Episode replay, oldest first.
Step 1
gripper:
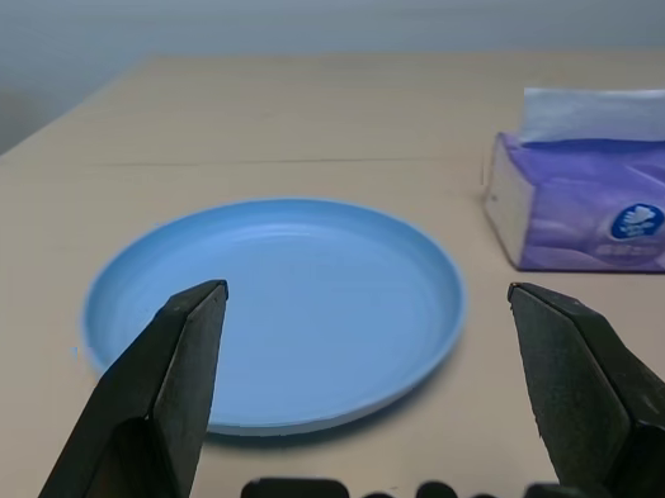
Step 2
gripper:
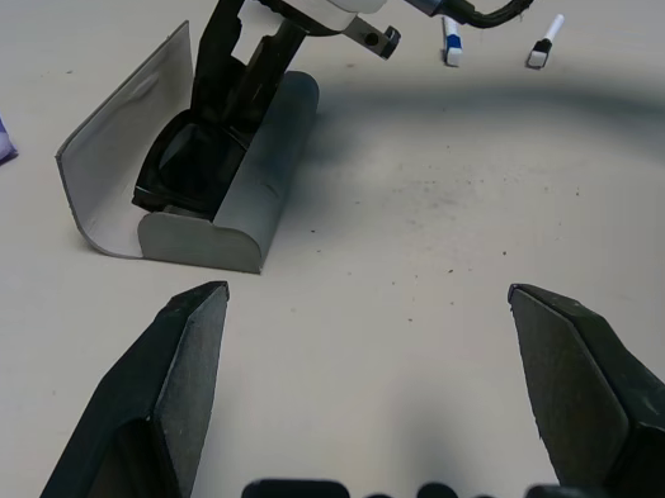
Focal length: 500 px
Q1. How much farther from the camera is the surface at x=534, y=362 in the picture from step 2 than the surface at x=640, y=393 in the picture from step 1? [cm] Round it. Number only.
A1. 3

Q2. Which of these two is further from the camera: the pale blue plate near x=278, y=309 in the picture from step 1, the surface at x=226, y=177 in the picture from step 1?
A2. surface at x=226, y=177 in the picture from step 1

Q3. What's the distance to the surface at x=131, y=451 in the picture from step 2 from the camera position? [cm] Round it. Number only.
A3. 7

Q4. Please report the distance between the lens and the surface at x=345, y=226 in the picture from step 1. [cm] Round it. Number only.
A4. 32

